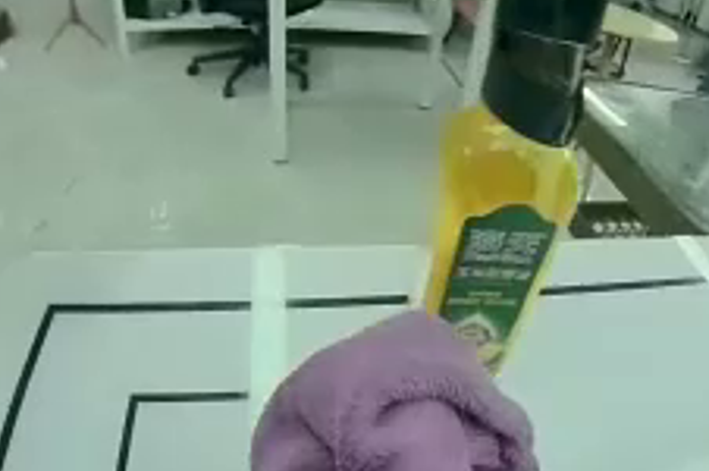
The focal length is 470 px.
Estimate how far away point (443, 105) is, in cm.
244.7
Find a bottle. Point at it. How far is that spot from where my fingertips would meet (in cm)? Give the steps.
Where the fingertips would meet: at (386, 453), depth ≈ 10.7 cm
Bottle: at (509, 167), depth ≈ 14.7 cm
Forward = object depth − fingertip depth = 14.7 − 10.7 = 4.0 cm
Right of the fingertips ≈ 3.7 cm
Down from the fingertips ≈ -7.3 cm
Total distance = √(forward² + right² + down²) = √(4.0² + 3.7² + (-7.3)²) = 9.1 cm
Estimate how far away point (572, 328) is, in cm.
28.9
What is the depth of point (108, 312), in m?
0.24
